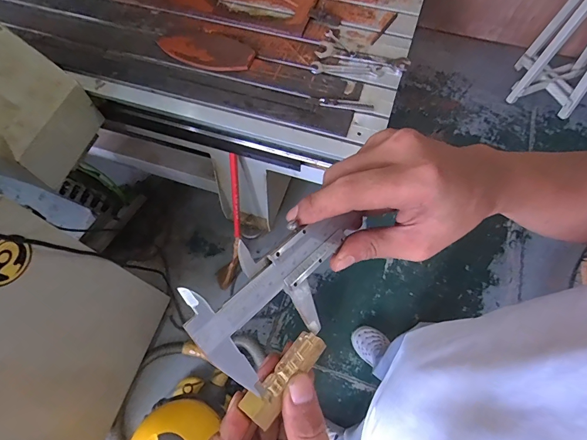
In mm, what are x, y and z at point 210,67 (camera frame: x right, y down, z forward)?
(-229, -420, 984)

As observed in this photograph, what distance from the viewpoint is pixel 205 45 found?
39.75 inches

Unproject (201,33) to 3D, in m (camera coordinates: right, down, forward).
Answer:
(-0.265, -0.535, 1.023)

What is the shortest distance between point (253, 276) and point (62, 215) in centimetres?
180.6

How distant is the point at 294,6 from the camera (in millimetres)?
1068

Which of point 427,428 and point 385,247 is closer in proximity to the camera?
point 385,247

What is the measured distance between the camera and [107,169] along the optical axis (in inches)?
59.05

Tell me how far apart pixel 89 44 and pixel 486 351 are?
1.208m

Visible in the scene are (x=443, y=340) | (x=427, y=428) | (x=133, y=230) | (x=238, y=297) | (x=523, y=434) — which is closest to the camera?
(x=238, y=297)

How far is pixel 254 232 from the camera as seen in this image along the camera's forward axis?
5.099 ft

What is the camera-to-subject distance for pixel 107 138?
1.426 metres

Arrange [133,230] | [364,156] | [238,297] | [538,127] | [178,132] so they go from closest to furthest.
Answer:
[238,297], [364,156], [178,132], [133,230], [538,127]

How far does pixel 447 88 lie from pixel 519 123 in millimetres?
399

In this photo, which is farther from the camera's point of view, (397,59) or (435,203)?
(397,59)

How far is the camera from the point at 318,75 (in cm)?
95.8

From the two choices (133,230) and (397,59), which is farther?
(133,230)

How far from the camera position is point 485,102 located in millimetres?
1855

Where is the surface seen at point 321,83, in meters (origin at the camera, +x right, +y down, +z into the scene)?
(0.073, -0.361, 0.939)

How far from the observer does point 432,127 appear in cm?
182.9

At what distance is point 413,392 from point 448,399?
0.053 metres

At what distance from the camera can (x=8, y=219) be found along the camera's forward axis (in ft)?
2.082

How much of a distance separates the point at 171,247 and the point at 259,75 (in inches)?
35.40

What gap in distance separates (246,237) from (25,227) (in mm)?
938
